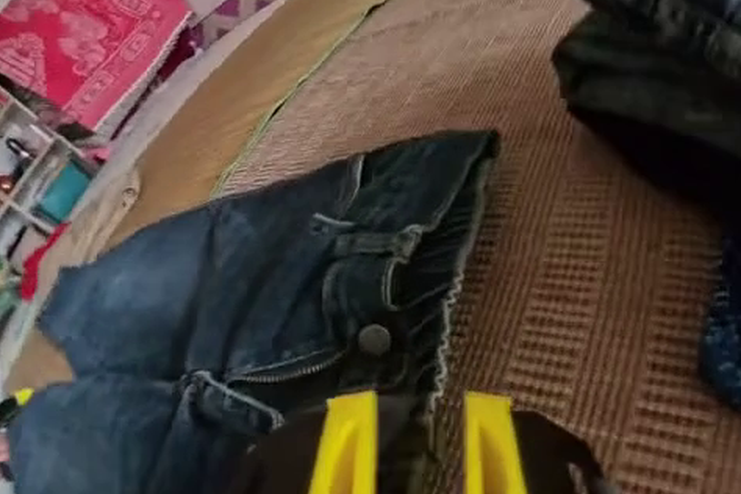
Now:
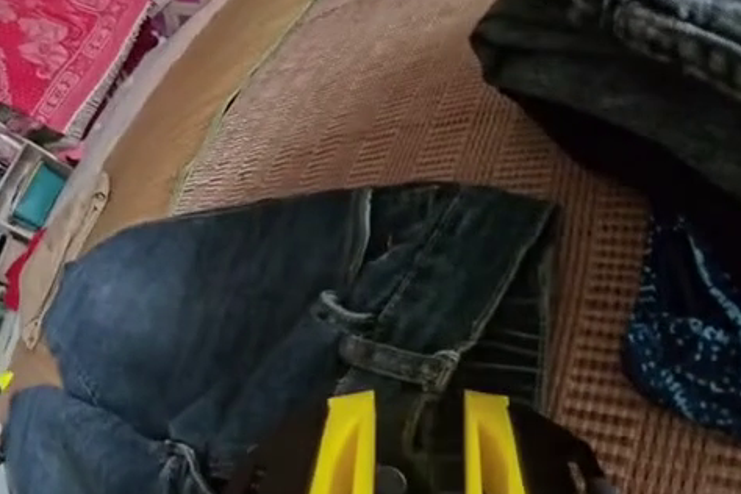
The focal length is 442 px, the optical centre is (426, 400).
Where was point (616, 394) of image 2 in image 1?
[688, 397]
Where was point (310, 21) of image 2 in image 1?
[360, 38]
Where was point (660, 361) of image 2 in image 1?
[737, 362]
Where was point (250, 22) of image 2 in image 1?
[296, 38]
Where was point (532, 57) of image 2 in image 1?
[614, 75]
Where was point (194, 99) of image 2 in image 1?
[236, 106]
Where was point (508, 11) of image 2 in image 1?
[595, 32]
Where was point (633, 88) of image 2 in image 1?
[716, 107]
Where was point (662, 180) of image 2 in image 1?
[736, 195]
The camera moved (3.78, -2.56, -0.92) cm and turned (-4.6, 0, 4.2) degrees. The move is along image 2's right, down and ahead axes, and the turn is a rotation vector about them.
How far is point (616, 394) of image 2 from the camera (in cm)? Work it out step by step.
Match in image 1: (688, 397)
Lens distortion: too large to triangulate
Depth by eye ≈ 21.8 cm
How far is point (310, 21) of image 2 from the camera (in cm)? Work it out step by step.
Match in image 1: (360, 38)
Lens distortion: too large to triangulate
Depth by eye ≈ 63.3 cm
